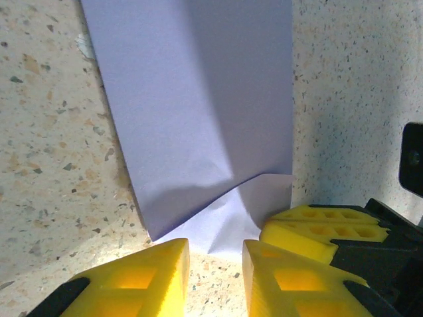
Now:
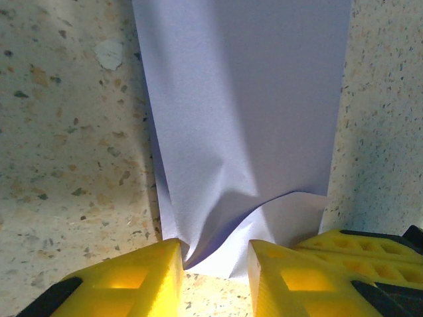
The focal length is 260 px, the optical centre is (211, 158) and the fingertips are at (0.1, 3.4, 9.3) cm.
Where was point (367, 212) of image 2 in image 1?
[331, 190]
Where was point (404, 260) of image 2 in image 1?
[361, 222]
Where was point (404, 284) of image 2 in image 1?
[360, 238]
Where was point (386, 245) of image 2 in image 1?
[347, 213]
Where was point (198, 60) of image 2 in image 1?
[165, 53]
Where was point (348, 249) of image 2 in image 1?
[314, 218]
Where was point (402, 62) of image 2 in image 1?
[348, 54]
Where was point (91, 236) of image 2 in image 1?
[82, 207]
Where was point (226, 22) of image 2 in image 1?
[187, 21]
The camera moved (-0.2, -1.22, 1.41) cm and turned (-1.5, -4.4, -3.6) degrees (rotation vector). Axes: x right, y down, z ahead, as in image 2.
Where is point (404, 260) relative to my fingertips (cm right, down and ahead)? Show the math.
Same point in image 1: (361, 222)
Lens distortion: small
Without the rotation = (361, 222) rotated by (1.5, 4.4, 3.6) degrees = (383, 228)
Parallax in y = 228 − 260 = -32 px
Pixels from centre = 228 − 158 = 70 px
Depth = (focal length × move down − pixels from centre × move ahead) ÷ parallax = (260 × (-1.22) − 70 × 1.41) ÷ (-32) = (-317.2 − 98.7) ÷ (-32) = -415.9 ÷ (-32) = 13.0 cm
Right of the camera ≈ 9.8 cm
Down from the camera ≈ 5.2 cm
From the fingertips = (right, down, depth) − fingertips = (9.8, 5.2, 13.0) − (0.1, 3.4, 9.3) = (9.7, 1.8, 3.7) cm
Between the fingers? no
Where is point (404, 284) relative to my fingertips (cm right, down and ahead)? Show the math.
Same point in image 1: (360, 238)
Lens distortion: small
Without the rotation = (360, 238) rotated by (1.5, 4.4, 3.6) degrees = (381, 244)
Parallax in y = 244 − 284 = -40 px
Pixels from centre = 244 − 158 = 86 px
Depth = (focal length × move down − pixels from centre × move ahead) ÷ parallax = (260 × (-1.22) − 86 × 1.41) ÷ (-40) = (-317.2 − 121.26) ÷ (-40) = -438.46 ÷ (-40) = 11.0 cm
Right of the camera ≈ 8.3 cm
Down from the camera ≈ 5.4 cm
From the fingertips = (right, down, depth) − fingertips = (8.3, 5.4, 11.0) − (0.1, 3.4, 9.3) = (8.2, 2.0, 1.7) cm
Between the fingers? no
